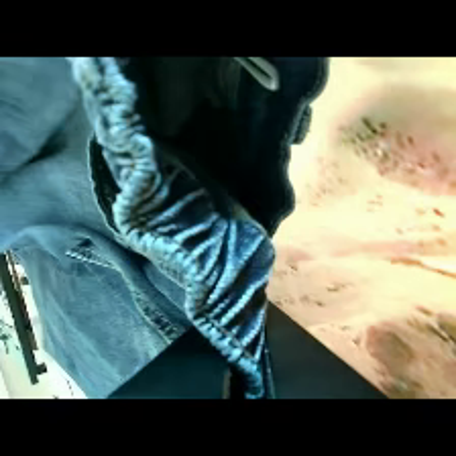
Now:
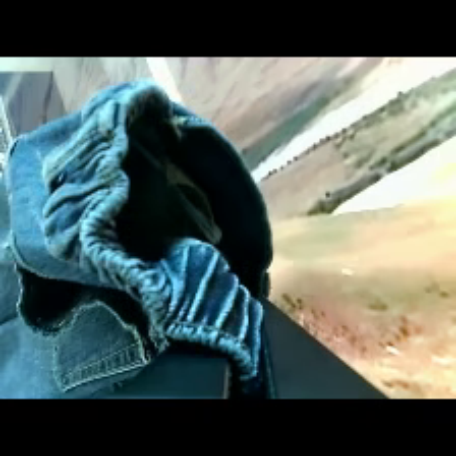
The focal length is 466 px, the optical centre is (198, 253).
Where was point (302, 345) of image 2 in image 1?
on the gripper
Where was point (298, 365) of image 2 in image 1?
on the gripper
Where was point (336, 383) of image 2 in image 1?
on the gripper
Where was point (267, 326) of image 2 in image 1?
on the gripper
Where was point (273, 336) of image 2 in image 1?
on the gripper
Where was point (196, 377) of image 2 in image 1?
on the gripper
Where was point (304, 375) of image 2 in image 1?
on the gripper
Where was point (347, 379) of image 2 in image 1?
on the gripper
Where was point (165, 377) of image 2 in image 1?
on the gripper
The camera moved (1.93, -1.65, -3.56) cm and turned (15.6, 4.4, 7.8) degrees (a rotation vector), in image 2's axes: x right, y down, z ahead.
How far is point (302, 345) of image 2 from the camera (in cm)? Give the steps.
Match in image 1: it moves with the camera, so can't triangulate
Depth by eye ≈ 12.2 cm
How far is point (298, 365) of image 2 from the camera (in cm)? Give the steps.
Match in image 1: it moves with the camera, so can't triangulate
Depth by eye ≈ 11.2 cm
